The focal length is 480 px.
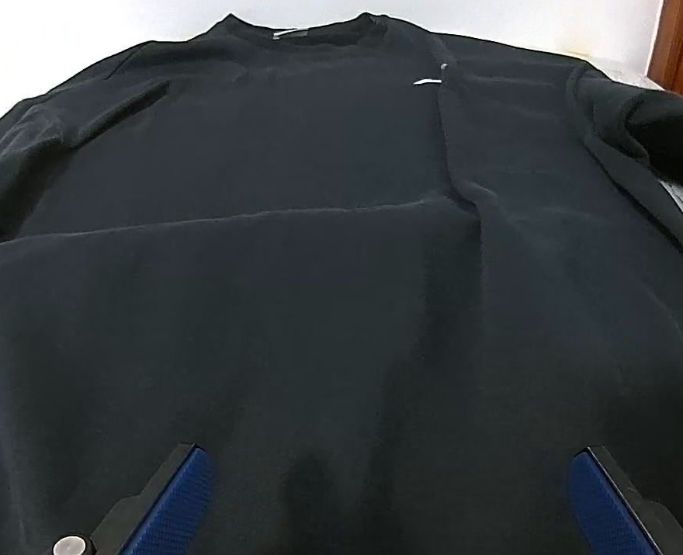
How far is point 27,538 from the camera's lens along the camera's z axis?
0.13 metres

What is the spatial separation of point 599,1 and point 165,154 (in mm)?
540

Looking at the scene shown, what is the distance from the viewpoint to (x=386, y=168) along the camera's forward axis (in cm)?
28.9

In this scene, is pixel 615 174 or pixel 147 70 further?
pixel 147 70

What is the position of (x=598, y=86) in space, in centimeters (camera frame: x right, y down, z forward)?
(19.3, -15.2, 30.6)

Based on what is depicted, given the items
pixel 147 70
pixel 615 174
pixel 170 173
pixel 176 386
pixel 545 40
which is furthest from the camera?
pixel 545 40

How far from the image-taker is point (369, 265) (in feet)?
0.69

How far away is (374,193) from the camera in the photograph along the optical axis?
0.881 feet

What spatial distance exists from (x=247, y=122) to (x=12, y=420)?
0.27 metres

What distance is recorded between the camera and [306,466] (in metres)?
0.15

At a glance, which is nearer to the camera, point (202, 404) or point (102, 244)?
point (202, 404)

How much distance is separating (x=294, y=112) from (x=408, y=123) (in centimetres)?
8.9

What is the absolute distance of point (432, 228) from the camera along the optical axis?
226 mm

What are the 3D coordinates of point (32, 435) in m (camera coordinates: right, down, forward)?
(-0.129, 0.061, 0.156)

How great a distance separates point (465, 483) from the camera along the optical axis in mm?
141

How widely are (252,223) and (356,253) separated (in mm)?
55

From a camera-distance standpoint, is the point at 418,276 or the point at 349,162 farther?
the point at 349,162

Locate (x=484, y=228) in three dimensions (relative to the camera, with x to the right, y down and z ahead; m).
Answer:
(0.069, -0.024, 0.223)

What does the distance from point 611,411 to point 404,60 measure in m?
0.38

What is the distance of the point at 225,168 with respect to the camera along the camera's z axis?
30.1cm

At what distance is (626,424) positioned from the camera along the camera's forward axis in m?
0.15

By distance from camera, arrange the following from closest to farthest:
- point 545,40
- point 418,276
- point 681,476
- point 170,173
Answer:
point 681,476, point 418,276, point 170,173, point 545,40

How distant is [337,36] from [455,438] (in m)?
0.45
